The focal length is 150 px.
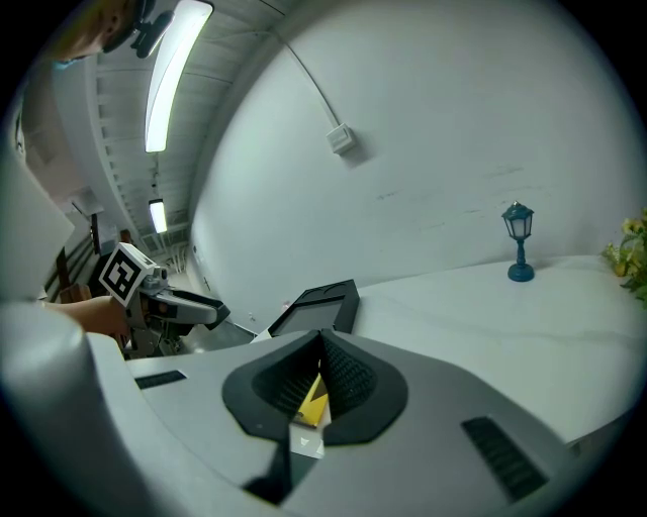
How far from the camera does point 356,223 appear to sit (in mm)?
602

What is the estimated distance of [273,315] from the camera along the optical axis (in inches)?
49.47

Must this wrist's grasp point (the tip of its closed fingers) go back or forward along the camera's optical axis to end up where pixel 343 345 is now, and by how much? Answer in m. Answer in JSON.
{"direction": "back", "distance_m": 0.028}

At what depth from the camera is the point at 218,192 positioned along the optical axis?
49.52 inches

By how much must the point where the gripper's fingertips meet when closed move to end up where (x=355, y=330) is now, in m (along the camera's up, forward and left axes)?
(-0.145, 0.270, -0.088)

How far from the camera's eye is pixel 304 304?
501 mm

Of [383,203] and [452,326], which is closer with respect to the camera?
[452,326]

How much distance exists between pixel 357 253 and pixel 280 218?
48.9cm

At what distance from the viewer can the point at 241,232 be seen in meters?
1.170

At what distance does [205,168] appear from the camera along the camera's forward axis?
1.356m

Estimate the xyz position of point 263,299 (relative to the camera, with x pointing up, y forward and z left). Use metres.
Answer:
(-0.385, 1.272, 0.542)

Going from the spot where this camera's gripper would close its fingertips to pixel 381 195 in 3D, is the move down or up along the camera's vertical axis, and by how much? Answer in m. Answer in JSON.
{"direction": "up", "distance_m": 0.274}

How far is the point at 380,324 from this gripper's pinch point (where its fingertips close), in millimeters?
320

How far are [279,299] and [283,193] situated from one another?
752 mm

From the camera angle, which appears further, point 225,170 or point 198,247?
point 198,247

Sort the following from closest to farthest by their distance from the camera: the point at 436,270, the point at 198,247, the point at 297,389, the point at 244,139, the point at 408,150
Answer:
the point at 297,389, the point at 408,150, the point at 436,270, the point at 244,139, the point at 198,247

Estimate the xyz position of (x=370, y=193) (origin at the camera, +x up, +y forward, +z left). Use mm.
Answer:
(234, 533, -171)

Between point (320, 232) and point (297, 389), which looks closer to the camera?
point (297, 389)

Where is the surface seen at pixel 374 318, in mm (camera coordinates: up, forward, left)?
(-174, 395, -139)

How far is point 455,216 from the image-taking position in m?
0.395

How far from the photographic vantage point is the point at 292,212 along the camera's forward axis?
777mm

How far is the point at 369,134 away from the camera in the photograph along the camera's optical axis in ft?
1.509

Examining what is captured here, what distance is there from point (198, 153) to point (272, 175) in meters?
1.734

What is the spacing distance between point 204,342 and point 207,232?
76.29 inches

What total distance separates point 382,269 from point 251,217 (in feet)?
3.063

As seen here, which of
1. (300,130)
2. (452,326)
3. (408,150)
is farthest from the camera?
(300,130)

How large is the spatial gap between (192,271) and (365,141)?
15.897 feet
